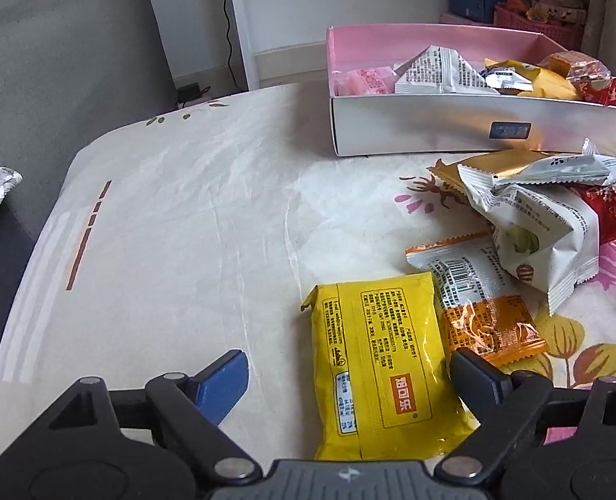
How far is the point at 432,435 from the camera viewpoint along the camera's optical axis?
0.407ft

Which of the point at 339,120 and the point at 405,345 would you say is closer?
the point at 405,345

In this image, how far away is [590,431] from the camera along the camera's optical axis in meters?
0.06

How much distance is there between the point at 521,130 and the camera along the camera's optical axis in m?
0.23

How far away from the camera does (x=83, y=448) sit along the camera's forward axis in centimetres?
5.8

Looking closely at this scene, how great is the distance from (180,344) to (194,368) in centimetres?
1.7

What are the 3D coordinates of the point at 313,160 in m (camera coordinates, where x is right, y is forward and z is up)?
(0.003, 0.268, 0.063)

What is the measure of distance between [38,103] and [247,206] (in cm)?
37.4

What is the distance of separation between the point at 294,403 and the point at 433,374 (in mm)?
61

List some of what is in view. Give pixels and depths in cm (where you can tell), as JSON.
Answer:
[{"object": "floral cloth-covered table", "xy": [169, 224], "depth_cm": 24.2}, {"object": "white foil packet", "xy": [542, 235], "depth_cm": 15.2}, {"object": "grey sofa", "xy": [40, 69]}, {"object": "orange-and-silver packet", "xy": [485, 312], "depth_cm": 15.4}, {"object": "flat yellow plastic packet", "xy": [381, 369], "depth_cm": 14.0}, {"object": "red foil packet", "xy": [614, 214], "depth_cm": 16.5}]

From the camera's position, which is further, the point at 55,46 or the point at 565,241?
the point at 55,46

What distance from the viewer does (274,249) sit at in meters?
0.22

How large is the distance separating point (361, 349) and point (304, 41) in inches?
45.55

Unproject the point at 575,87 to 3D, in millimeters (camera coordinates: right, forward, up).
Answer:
(216, 242, 139)

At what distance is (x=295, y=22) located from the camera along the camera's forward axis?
1025 millimetres

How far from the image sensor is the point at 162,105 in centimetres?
89.7

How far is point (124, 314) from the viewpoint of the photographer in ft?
0.65

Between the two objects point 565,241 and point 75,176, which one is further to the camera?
point 75,176
